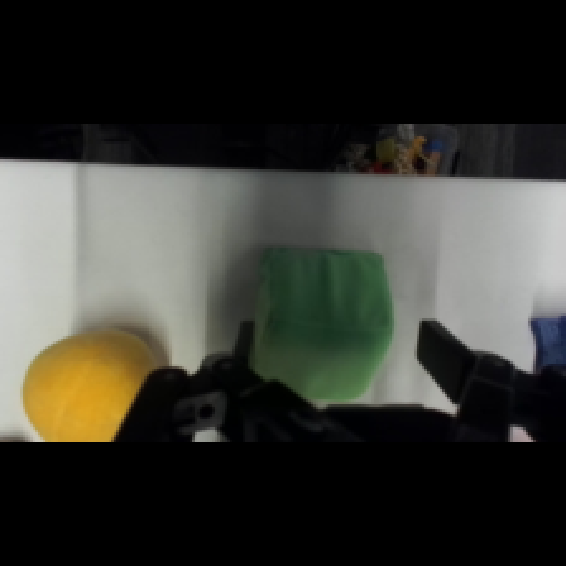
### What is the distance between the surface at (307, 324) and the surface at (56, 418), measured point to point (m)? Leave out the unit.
0.133

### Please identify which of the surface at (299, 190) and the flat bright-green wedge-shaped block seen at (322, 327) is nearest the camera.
flat bright-green wedge-shaped block seen at (322, 327)

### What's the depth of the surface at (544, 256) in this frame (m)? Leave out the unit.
0.221

